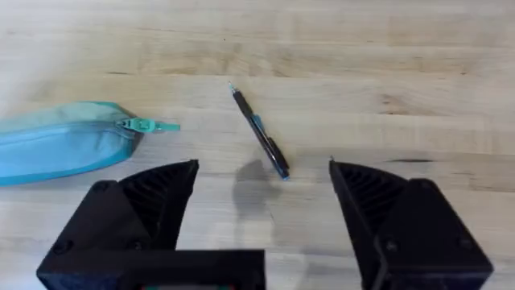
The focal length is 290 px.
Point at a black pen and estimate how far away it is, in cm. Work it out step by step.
Location: (267, 142)
Edge pixels: (234, 86), (288, 177)
Span in pixels = sqrt((288 - 234)**2 + (177 - 86)**2) = 106 px
Physical span ~ 14.1 cm
Distance = focal length * physical span / span in pixels = 290 * 14.1 / 106 = 38.6 cm
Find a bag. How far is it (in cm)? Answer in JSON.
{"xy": [70, 139], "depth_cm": 31.7}
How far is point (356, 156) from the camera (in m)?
0.374
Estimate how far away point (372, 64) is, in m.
0.385
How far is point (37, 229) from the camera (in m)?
0.392
